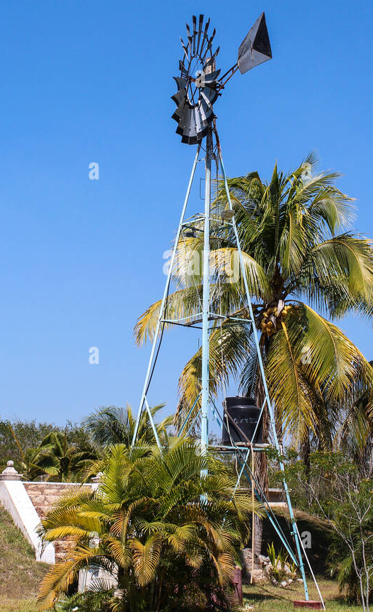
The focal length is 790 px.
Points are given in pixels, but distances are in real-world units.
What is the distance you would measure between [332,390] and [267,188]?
5248mm

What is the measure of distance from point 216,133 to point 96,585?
28.0ft

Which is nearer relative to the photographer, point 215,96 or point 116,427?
point 215,96

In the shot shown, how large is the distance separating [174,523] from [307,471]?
651cm

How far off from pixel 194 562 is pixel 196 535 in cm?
39

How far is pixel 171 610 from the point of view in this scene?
37.4 ft

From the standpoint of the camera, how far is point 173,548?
10.9m

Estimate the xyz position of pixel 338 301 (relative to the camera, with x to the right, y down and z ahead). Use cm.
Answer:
(372, -12, 1918)

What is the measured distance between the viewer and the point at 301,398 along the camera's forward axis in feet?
54.5

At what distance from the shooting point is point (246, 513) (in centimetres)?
1206

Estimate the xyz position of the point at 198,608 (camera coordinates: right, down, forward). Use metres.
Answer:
(0.18, 4.39, 11.53)

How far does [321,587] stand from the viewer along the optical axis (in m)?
17.0

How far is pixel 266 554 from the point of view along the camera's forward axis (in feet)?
65.1

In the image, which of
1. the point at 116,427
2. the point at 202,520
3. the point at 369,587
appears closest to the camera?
the point at 202,520

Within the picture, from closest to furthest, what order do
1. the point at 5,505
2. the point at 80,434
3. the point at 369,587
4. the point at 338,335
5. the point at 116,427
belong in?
the point at 369,587 → the point at 338,335 → the point at 5,505 → the point at 116,427 → the point at 80,434

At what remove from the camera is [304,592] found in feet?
50.7

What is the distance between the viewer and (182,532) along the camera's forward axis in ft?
34.9

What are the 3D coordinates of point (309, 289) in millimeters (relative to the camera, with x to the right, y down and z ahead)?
(3019, -401, 19255)

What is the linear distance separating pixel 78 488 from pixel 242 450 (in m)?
7.79

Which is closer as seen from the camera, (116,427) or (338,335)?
(338,335)

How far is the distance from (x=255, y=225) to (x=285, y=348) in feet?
11.1

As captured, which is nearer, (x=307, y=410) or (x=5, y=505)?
(x=307, y=410)

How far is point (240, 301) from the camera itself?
19.0m
